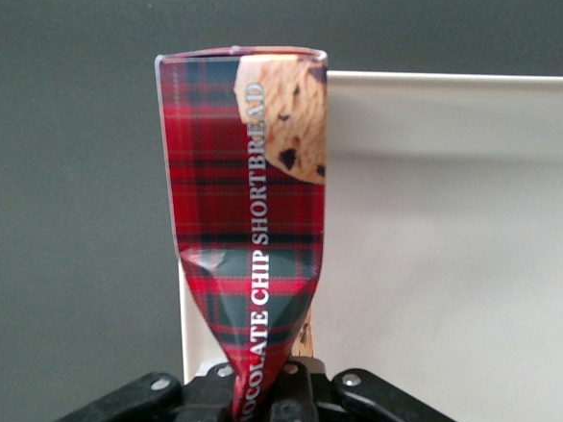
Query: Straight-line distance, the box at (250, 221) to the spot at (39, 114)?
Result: Around 17.5 centimetres
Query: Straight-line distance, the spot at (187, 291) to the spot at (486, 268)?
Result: Around 17.9 centimetres
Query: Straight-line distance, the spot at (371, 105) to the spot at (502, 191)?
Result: Around 9.1 centimetres
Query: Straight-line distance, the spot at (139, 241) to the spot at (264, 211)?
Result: Around 14.4 centimetres
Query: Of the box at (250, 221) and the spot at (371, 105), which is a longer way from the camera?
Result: The spot at (371, 105)
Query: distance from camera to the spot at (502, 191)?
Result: Around 21.0 centimetres
